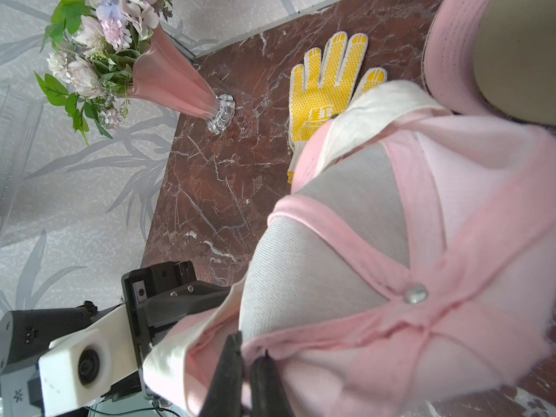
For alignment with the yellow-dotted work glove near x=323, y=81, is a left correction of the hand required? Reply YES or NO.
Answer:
NO
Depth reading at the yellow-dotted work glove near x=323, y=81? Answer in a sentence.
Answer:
The yellow-dotted work glove near x=323, y=81 sits about 38.9 cm away.
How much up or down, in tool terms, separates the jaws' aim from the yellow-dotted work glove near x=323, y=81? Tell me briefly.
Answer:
Approximately 9.2 cm up.
